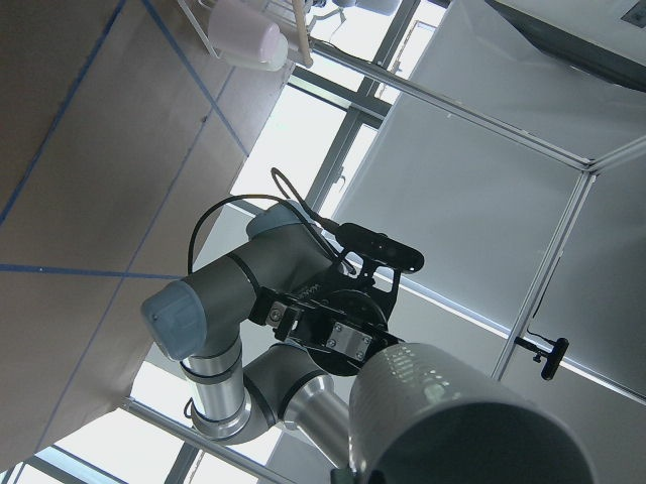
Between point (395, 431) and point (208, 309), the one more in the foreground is point (395, 431).
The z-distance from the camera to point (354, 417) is 0.178 meters.
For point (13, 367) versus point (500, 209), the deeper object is point (500, 209).
